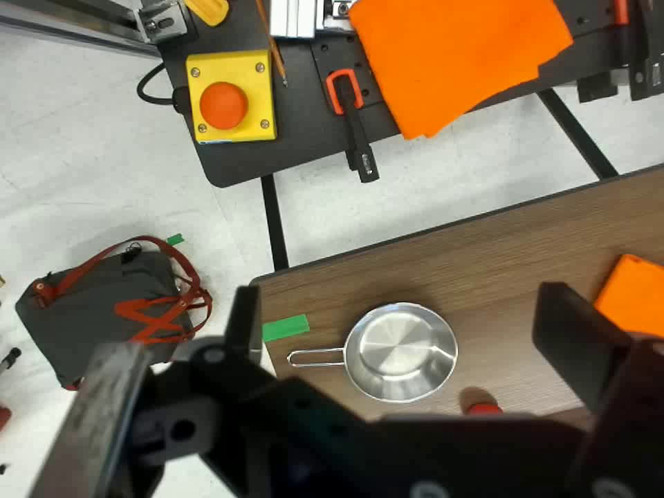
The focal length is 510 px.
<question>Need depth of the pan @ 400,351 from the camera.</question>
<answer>0.65 m.</answer>
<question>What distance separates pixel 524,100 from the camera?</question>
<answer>1.25 m.</answer>
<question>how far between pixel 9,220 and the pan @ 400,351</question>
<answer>1.15 m.</answer>
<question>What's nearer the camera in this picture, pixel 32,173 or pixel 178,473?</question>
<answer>Pixel 32,173.</answer>
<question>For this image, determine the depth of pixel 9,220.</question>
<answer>1.29 m.</answer>
